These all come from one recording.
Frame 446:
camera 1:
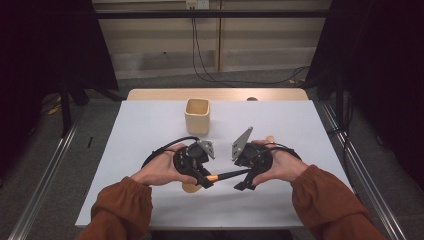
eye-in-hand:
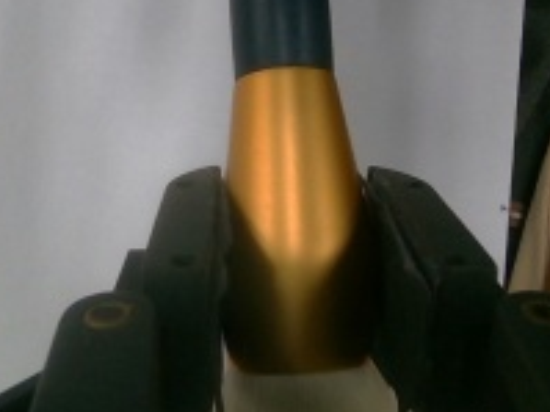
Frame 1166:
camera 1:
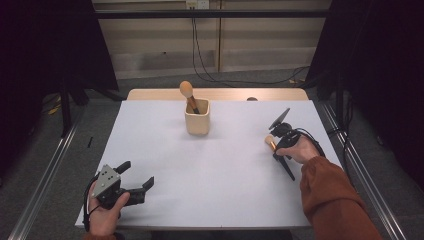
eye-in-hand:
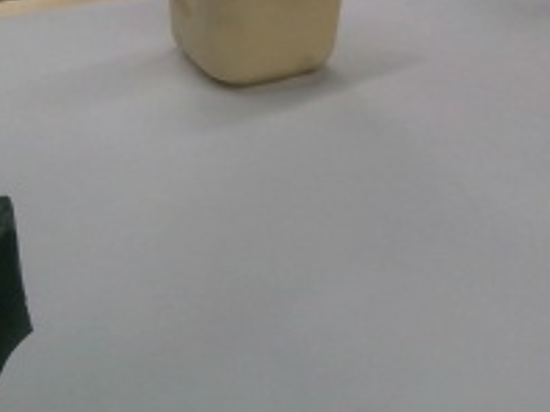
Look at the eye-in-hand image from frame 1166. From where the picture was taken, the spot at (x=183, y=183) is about 26.0 cm away.
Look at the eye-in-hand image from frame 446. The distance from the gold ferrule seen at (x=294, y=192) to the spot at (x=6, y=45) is 13.6 cm.
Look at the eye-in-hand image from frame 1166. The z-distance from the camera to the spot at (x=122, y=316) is 19.9 cm.
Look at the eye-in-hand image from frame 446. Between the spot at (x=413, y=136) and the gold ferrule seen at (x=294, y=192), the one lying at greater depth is the spot at (x=413, y=136).
